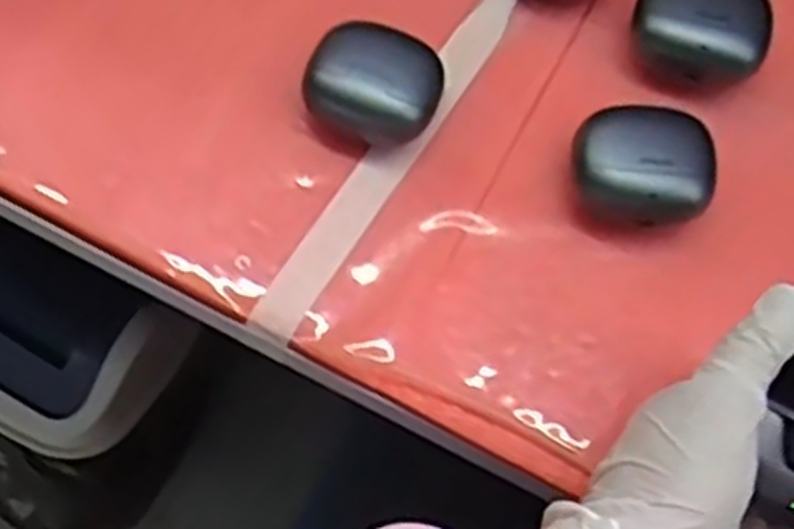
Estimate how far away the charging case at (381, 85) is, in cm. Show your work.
Edge pixels: (301, 84), (443, 84)
Actual size: about 5.9 cm
Size in pixels = 443 - 301 = 142 px
Focal length: about 1000 px
Depth = focal length * actual size / size in pixels = 1000 * 5.9 / 142 = 41.5 cm
